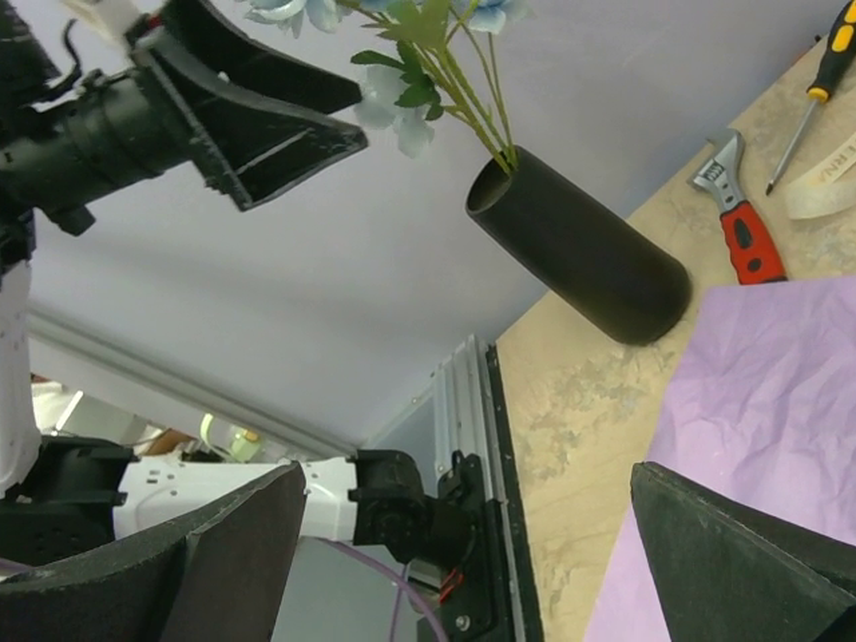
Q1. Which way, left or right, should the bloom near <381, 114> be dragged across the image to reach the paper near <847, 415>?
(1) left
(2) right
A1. 2

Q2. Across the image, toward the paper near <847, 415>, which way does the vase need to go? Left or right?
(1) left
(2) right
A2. 2

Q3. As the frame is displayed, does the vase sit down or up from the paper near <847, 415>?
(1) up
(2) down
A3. 1

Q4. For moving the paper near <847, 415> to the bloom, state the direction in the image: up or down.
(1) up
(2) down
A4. 1

